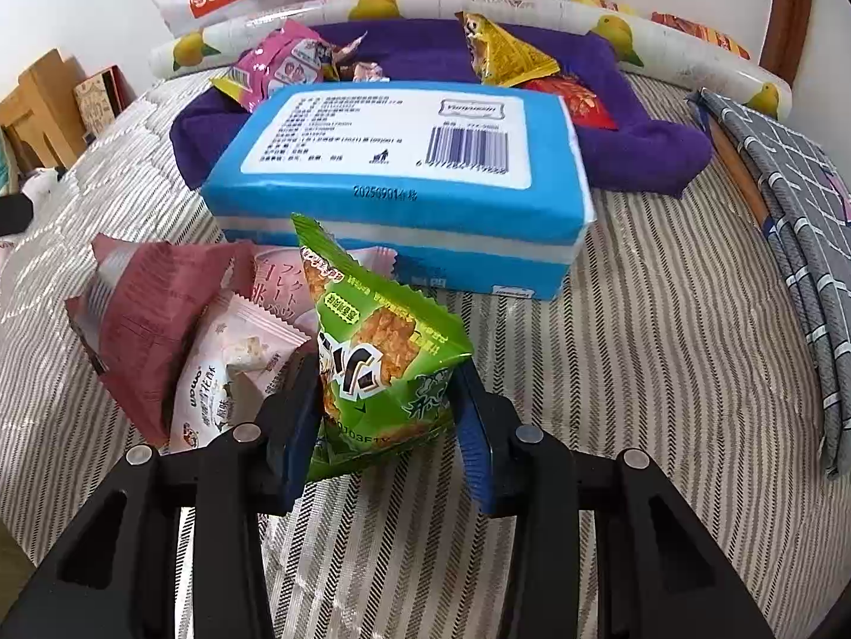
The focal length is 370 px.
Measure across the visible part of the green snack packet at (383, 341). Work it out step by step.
True span ≈ 3.9 cm
Edges: (318, 346), (468, 336)
Span in pixels = √((468 - 318)² + (346 - 336)²) = 150 px
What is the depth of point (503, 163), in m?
0.123
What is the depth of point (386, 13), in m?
0.307
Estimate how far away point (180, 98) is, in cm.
35.1
